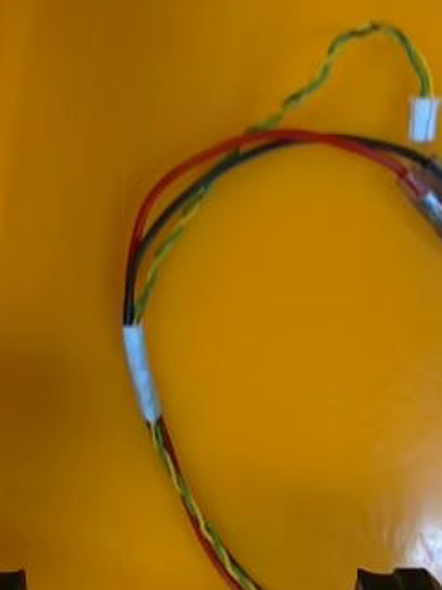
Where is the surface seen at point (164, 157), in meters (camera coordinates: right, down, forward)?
(-0.011, -0.028, 0.145)

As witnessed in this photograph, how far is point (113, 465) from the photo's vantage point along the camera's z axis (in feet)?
0.571

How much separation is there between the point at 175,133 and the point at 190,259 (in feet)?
0.087

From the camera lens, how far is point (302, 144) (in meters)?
0.142

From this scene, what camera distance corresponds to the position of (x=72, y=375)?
165mm

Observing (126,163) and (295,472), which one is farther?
(295,472)

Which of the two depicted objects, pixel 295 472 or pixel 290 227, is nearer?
pixel 290 227

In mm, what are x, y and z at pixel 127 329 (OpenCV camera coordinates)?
(-20, 7, 154)

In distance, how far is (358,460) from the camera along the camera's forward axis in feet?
0.560

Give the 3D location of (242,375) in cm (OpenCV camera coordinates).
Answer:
(0.5, 1.7, 16.3)

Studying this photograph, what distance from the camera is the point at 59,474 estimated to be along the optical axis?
0.176 meters

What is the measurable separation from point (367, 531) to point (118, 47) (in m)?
0.124

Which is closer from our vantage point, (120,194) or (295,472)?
(120,194)

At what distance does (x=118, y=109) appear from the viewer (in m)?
0.141

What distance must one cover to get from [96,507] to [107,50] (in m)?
0.107

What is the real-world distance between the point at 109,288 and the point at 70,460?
0.149 feet

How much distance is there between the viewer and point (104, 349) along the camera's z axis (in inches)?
6.38

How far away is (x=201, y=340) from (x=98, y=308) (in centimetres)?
2.3

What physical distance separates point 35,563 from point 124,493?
32 millimetres

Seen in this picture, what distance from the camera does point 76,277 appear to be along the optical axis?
155 millimetres

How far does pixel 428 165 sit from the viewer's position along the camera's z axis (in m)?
0.141
